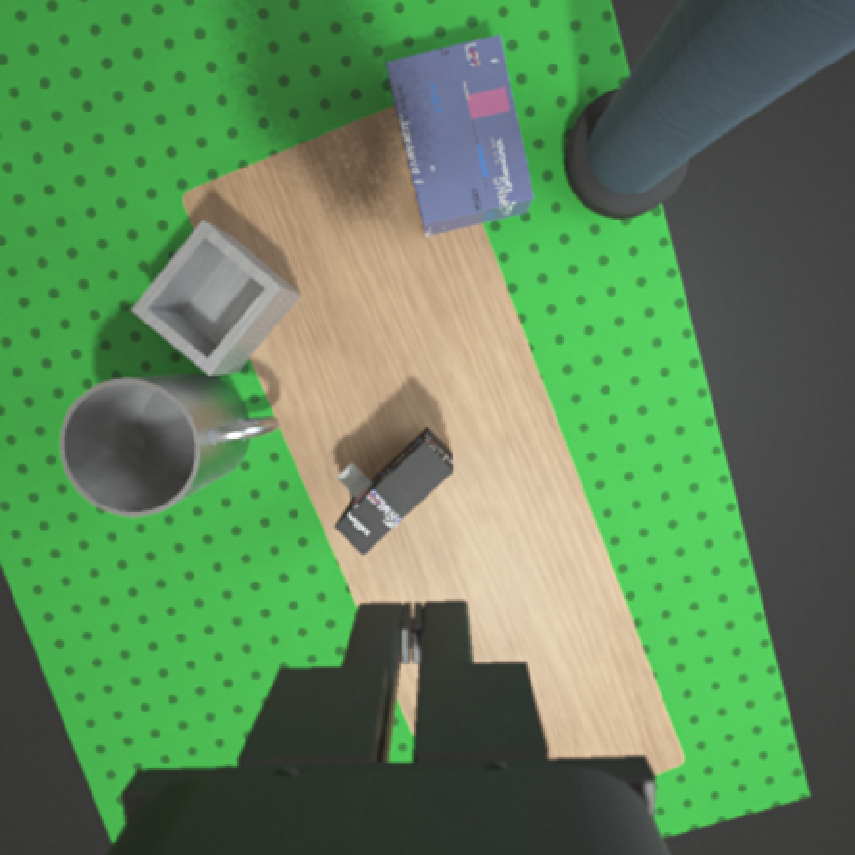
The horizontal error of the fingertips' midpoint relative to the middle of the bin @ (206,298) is 8 inches.
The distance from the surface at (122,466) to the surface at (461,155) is 13 inches.
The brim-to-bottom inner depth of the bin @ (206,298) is 2 inches.
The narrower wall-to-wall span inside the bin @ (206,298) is 2 inches.
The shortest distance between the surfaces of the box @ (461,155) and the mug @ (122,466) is 7 inches.
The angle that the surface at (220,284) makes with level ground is 1 degree.
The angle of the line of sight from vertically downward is 8 degrees.
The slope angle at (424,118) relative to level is 0 degrees.
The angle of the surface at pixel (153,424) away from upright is 88 degrees.
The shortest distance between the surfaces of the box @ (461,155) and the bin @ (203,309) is 4 inches.
